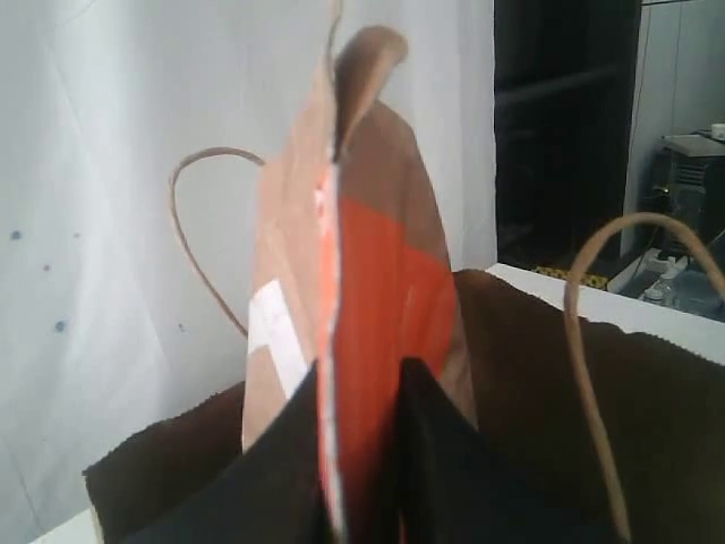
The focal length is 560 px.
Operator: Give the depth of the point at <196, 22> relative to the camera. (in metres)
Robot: I'd estimate 0.558 m.
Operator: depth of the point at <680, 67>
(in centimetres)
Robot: The point at <680, 67> sits about 180.3 cm away.
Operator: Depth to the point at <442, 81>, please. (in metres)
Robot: Estimated at 0.766 m.
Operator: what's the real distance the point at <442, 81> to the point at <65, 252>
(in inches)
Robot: About 20.1 in apart.
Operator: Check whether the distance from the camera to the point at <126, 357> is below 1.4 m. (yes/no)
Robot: yes
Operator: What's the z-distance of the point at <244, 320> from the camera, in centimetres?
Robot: 69.6 cm, roughly.
